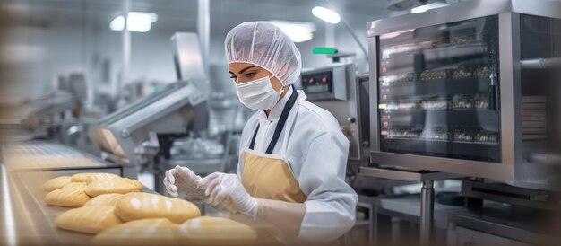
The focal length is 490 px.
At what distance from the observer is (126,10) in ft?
7.02

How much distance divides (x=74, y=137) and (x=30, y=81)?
8.84ft

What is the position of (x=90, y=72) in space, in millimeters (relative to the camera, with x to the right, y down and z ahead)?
(-1869, -499, 4793)

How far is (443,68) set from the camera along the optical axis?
1.78 meters

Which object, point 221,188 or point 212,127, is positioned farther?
point 212,127

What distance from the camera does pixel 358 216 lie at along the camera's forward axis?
2232mm

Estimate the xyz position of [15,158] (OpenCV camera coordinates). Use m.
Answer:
(-0.69, 0.09, 1.26)

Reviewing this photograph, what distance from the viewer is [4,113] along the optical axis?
38.6 inches

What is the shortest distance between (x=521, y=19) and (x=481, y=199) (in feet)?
2.64

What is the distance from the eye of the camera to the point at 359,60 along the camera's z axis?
7.02 feet

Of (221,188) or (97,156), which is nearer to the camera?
(221,188)

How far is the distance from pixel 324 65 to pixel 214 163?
61 centimetres

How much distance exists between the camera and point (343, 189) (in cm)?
119

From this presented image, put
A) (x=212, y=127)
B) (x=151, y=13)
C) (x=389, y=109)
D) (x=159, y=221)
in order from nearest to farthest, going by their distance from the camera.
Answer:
(x=159, y=221) < (x=389, y=109) < (x=151, y=13) < (x=212, y=127)

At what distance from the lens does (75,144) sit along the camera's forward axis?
3365mm

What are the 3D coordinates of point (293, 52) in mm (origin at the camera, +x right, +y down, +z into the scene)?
(35, -187, 1292)

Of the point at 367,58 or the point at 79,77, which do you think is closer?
the point at 367,58

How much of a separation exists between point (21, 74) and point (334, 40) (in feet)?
5.11

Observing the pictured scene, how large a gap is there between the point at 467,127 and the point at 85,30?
79.3 inches

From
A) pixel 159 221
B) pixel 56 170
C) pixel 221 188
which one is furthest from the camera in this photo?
pixel 56 170

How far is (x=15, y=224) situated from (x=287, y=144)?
2.18 feet

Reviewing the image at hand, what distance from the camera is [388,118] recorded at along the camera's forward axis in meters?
1.91

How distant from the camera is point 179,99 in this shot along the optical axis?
2355 millimetres
